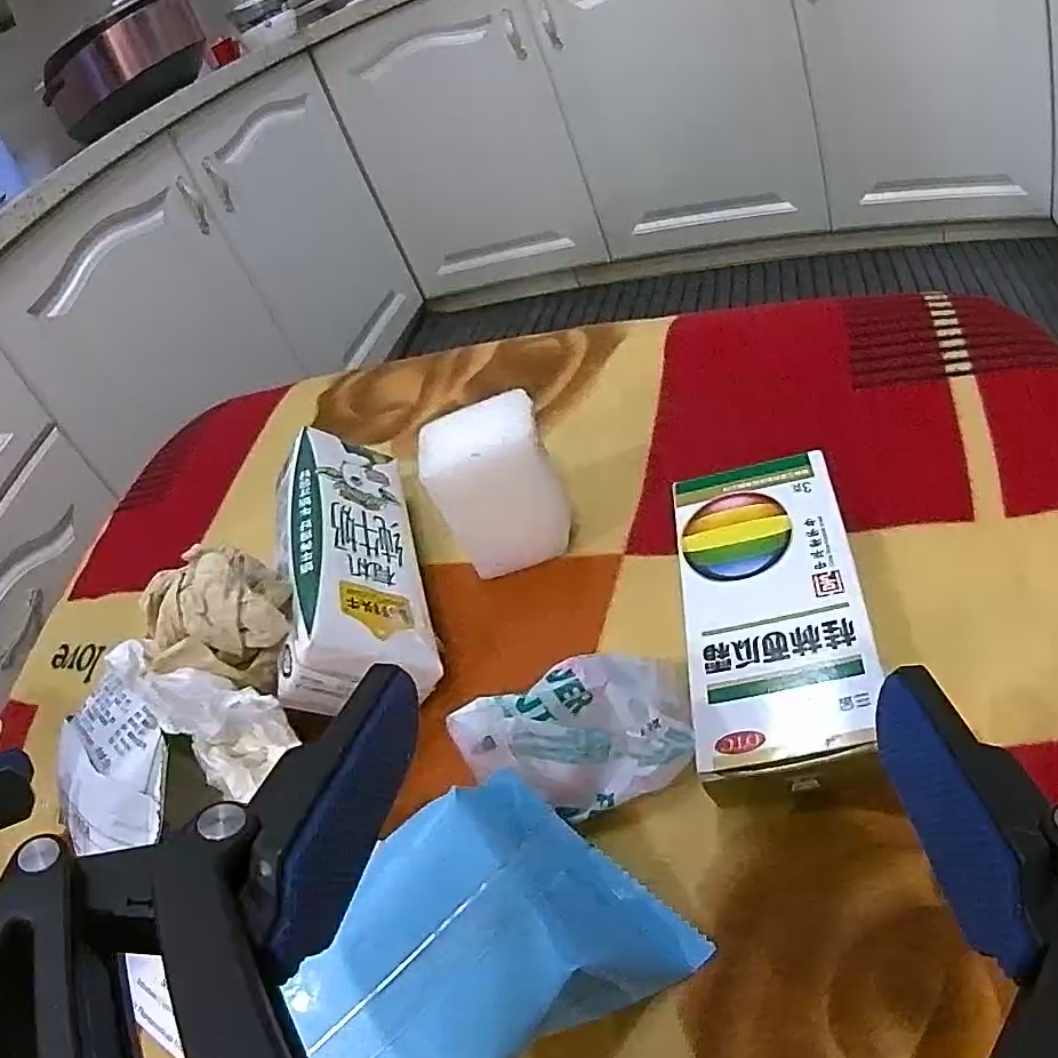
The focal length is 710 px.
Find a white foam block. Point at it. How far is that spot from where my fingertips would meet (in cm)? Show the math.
Where the fingertips would meet: at (640, 686), depth ≈ 12.9 cm
White foam block: at (494, 481), depth ≈ 23.0 cm
Ahead = object depth - fingertip depth = 23.0 - 12.9 = 10.1 cm
Right of the fingertips ≈ -4.7 cm
Down from the fingertips ≈ -4.0 cm
Total distance = √(ahead² + right² + down²) = √(10.1² + (-4.7)² + (-4.0)²) = 11.8 cm
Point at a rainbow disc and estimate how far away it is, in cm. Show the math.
Location: (738, 537)
Edges: (681, 536), (791, 536)
Apparent span = 791 - 681 = 110 px
Actual span ≈ 3.4 cm
Depth = focal length · actual span / apparent span = 710 · 3.4 / 110 = 21.9 cm
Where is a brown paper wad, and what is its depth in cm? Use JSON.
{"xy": [213, 608], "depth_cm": 18.7}
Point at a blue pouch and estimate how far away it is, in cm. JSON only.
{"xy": [470, 951], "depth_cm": 13.2}
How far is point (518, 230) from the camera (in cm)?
142.1
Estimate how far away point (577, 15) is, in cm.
105.3
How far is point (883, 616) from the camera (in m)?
0.21
